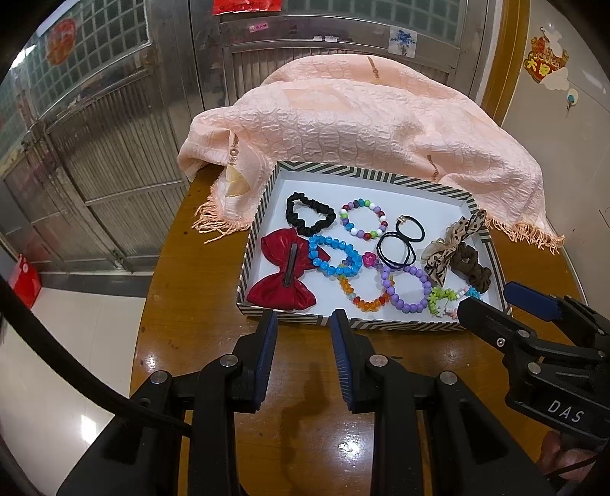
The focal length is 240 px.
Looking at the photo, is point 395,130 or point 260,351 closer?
point 260,351

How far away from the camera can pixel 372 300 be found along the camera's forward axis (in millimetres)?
248

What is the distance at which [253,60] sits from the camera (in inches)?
16.62

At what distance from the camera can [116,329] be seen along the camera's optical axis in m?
0.957

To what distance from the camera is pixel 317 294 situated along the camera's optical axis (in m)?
0.254

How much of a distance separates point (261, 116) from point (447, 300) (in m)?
0.353

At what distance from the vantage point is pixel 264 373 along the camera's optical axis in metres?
0.081

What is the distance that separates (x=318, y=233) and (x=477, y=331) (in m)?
0.225

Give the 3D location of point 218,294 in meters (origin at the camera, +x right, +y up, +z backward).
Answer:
(-0.100, -0.044, -0.255)

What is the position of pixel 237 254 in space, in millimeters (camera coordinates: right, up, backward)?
(-85, 2, -286)

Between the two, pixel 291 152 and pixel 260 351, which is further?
pixel 291 152

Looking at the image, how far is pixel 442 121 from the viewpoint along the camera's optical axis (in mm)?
333

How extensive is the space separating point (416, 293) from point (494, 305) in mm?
129

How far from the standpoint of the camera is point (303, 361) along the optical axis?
215 mm

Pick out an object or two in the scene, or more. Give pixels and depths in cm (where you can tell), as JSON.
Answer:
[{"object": "orange bracelet", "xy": [361, 303]}, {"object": "bare table", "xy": [198, 332], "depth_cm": 22.7}, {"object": "green bracelet", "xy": [442, 300]}]

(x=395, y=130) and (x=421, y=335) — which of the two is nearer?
(x=421, y=335)

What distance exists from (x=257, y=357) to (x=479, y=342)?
11.04 inches

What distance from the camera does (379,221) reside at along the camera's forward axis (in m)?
0.314
